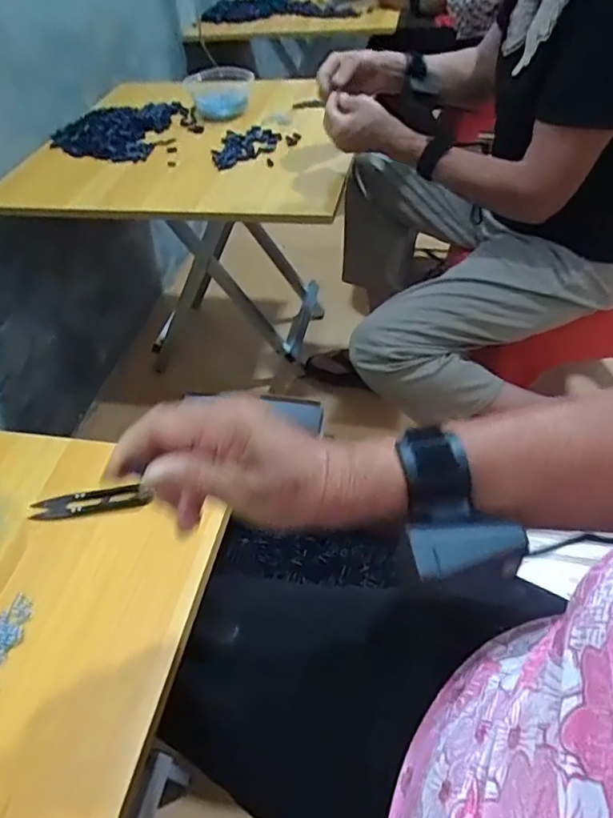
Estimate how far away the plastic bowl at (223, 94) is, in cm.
107.6
